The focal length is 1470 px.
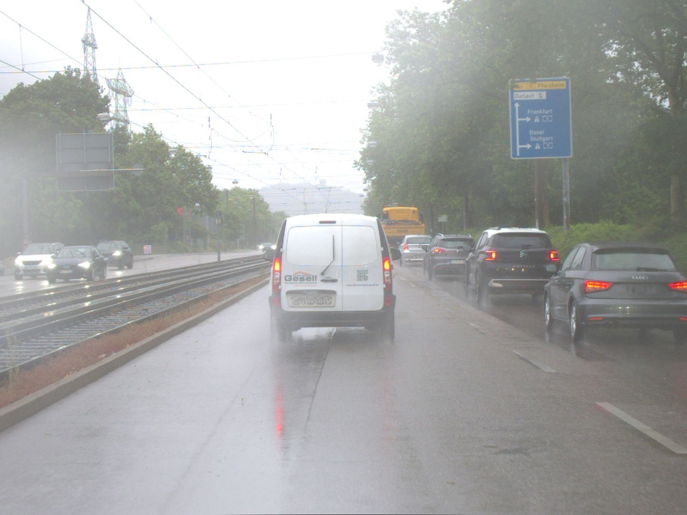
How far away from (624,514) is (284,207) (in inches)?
455

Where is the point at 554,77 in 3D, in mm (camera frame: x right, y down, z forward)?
(9022, -7684, 63001)

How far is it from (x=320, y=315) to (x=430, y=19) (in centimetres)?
5721

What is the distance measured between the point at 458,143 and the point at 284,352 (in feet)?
183

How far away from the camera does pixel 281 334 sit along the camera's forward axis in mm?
19343

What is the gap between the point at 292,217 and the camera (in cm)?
1947

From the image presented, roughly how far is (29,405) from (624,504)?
22.7 ft

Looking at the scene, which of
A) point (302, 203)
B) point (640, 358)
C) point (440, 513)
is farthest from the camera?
point (302, 203)

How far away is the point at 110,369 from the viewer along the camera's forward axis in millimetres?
15649

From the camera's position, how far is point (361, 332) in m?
20.0

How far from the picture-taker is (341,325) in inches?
760

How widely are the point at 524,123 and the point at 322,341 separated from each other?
148 ft

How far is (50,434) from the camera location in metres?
11.4

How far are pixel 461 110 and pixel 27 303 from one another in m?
41.5

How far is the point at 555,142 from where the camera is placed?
63.0 m

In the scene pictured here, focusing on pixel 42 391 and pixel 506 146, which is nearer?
pixel 42 391

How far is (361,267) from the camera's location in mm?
19392

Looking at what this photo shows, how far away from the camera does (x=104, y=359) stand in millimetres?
17732

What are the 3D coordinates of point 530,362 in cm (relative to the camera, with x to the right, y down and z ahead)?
(226, 126, 1771)

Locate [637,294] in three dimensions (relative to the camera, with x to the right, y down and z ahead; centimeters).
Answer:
(391, 49, 1954)

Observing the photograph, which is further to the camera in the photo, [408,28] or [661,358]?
[408,28]

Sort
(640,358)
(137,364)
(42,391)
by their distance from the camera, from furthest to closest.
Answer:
(640,358) > (137,364) > (42,391)

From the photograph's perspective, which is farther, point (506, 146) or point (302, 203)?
point (506, 146)
